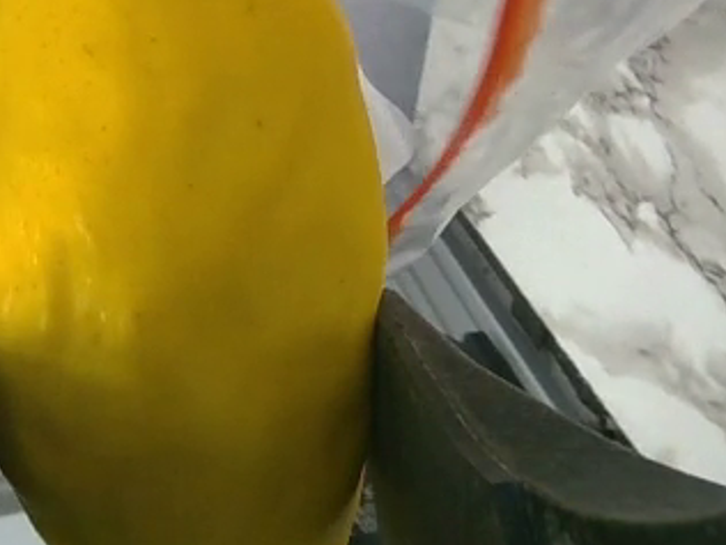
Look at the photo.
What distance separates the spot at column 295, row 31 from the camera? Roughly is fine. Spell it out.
twelve centimetres
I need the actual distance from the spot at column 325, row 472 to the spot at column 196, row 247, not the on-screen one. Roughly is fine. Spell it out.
four centimetres
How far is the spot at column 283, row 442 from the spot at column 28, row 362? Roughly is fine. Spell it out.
three centimetres
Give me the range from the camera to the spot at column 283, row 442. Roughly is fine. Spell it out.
twelve centimetres
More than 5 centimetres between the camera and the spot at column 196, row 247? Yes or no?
yes
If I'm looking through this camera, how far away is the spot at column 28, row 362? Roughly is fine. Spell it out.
eleven centimetres
